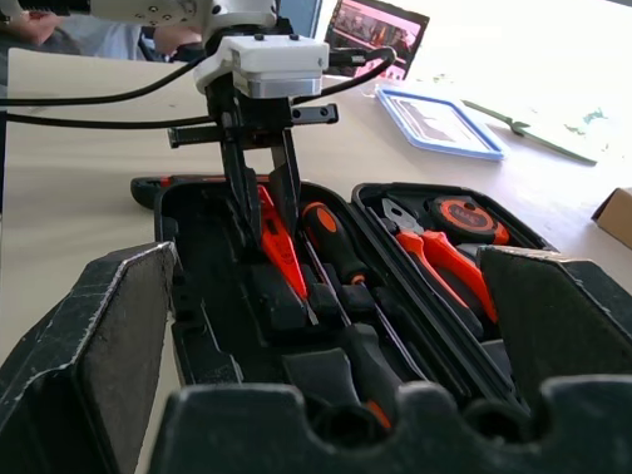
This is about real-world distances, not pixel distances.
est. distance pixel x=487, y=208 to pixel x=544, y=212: 139 millimetres
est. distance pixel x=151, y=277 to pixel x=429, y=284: 239 millimetres
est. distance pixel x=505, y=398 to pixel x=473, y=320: 56 millimetres
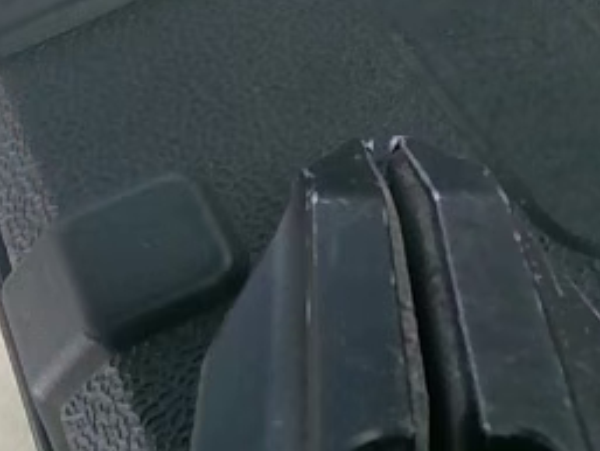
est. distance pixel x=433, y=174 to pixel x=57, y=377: 54 millimetres
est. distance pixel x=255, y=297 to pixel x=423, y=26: 68 millimetres
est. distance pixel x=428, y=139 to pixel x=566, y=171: 17 millimetres
